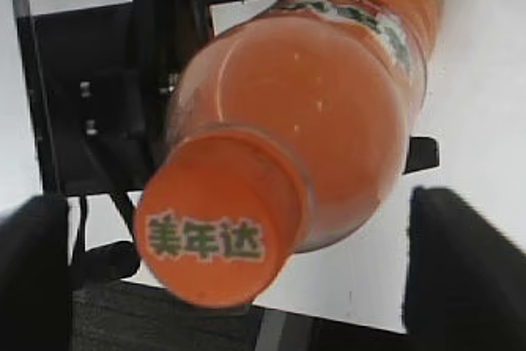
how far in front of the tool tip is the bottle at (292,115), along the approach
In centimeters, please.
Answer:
4.8
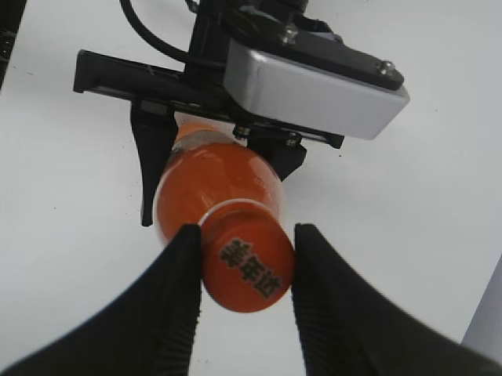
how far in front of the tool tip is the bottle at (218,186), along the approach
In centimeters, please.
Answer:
2.8
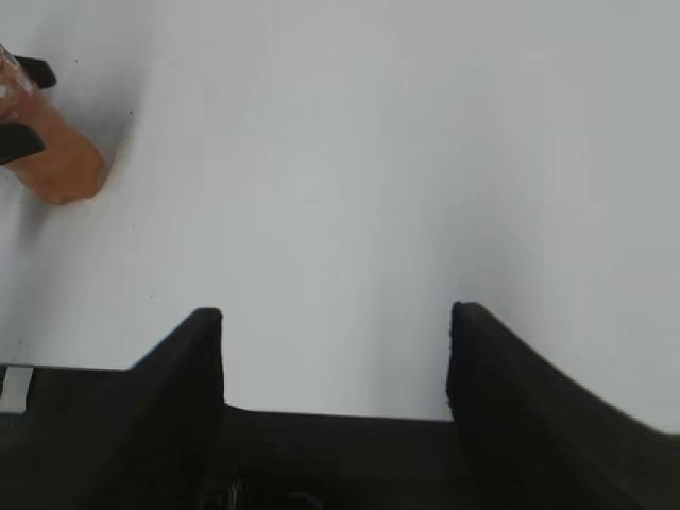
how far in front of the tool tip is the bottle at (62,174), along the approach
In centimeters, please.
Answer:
29.3
